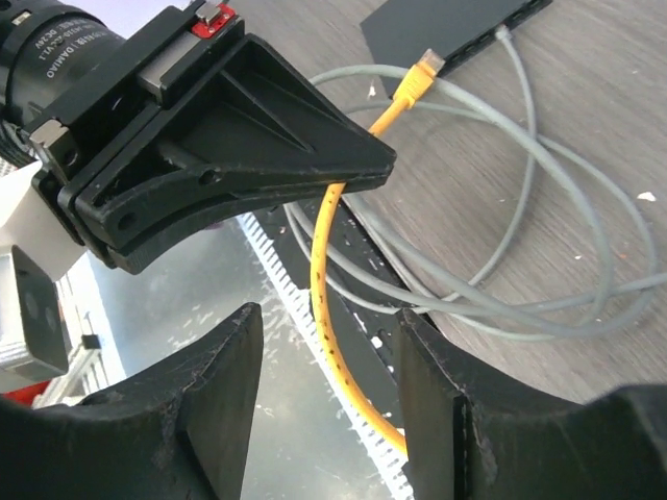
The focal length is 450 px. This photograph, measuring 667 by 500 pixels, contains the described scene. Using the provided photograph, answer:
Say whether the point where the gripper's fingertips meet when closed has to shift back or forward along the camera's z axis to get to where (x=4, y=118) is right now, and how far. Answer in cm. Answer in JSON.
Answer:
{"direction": "forward", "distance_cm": 2.1}

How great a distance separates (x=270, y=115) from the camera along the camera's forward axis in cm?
17.7

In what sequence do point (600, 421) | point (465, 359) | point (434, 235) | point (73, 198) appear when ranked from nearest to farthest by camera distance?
point (600, 421) < point (465, 359) < point (73, 198) < point (434, 235)

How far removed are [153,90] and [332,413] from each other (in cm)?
38.7

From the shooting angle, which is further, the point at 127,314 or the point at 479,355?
the point at 127,314

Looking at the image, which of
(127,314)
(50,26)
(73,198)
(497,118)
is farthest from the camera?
(127,314)

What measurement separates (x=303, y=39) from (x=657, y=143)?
15.81 inches

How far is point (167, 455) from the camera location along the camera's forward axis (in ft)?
0.204

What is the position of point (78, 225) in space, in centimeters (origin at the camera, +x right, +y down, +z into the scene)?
(-8.6, -0.8, 15.1)

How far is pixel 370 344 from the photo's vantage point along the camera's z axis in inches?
17.68

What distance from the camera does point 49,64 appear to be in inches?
6.30

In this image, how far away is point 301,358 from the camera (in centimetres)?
49.8

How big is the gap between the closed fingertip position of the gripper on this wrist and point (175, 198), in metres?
0.067

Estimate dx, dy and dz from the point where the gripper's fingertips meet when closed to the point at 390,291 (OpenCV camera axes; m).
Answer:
(0.057, 0.020, 0.287)

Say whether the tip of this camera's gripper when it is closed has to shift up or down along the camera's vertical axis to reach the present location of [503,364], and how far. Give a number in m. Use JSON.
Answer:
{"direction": "down", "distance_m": 0.075}

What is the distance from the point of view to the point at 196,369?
8.5 centimetres

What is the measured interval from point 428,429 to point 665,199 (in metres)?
0.325

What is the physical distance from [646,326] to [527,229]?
0.362ft

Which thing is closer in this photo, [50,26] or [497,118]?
[50,26]

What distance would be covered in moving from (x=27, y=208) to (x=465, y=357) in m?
0.143

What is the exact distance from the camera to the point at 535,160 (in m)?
0.374

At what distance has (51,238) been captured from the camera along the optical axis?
158 mm

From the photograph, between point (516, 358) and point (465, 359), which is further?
point (516, 358)

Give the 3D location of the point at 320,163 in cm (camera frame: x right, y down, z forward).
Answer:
(-0.5, -3.5, 18.2)

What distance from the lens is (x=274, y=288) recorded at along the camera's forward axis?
535 mm

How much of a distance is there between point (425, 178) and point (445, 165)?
23mm

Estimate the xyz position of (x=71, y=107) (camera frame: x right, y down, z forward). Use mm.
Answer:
(-82, -45, 142)
